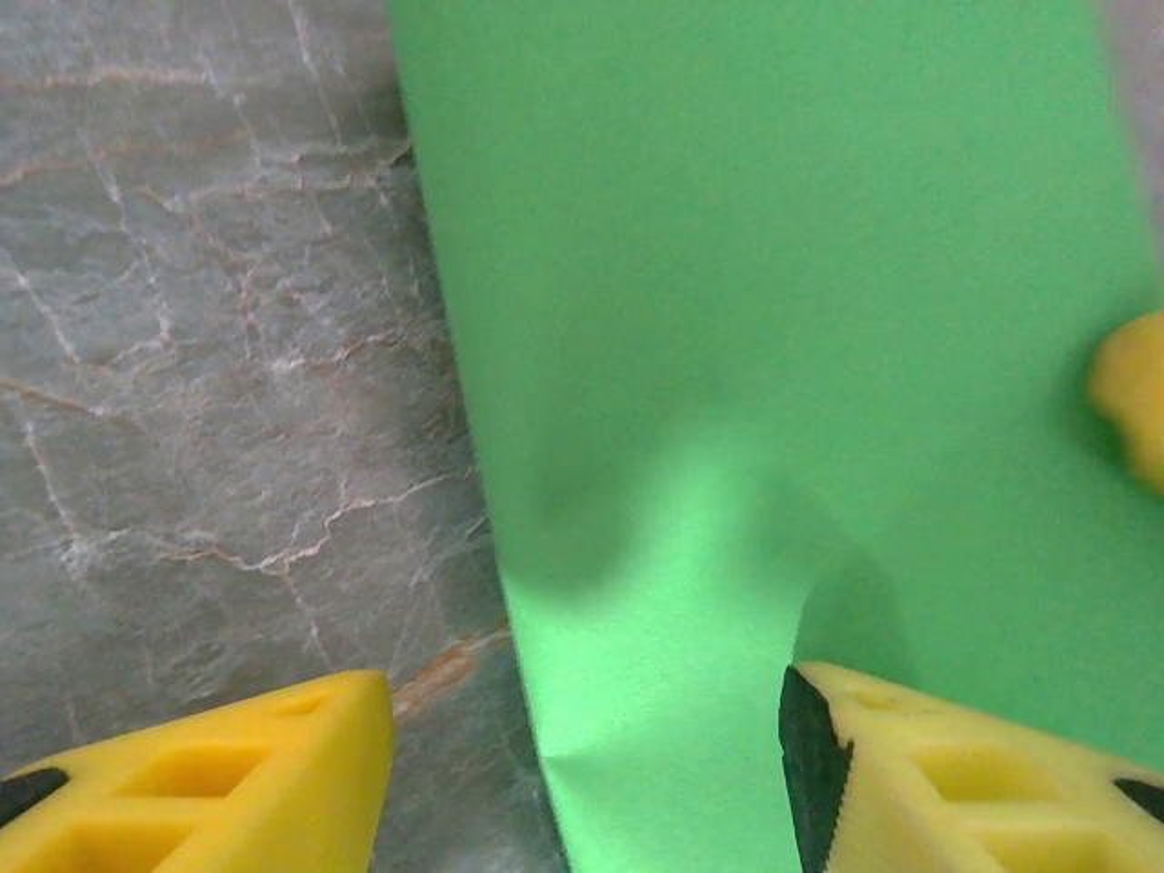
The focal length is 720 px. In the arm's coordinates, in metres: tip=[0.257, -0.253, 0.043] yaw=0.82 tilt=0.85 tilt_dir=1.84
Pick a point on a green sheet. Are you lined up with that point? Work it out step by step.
Green sheet: at (790, 264)
Spot straight below the gripper: (548, 696)
Error right in the image ~ 0.020 m
Error up in the image ~ 0.057 m
Image right, in the arm's axes = (cos(yaw), sin(yaw)) = (cos(0.82), sin(0.82)) = (0.682, 0.731)
Image up, in the arm's axes = (-sin(yaw), cos(yaw)) = (-0.731, 0.682)
Move = error right * image right + error up * image up = 0.020 * (0.682, 0.731) + 0.057 * (-0.731, 0.682) = (-0.028, 0.053) m
Goal = tip + move = (0.257, -0.253) + (-0.028, 0.053) = (0.229, -0.200) m
Length of the move = sqrt((-0.028)**2 + 0.053**2) = 0.060 m
Lined up (within 0.02 m)? 0.060 >= 0.02, so no
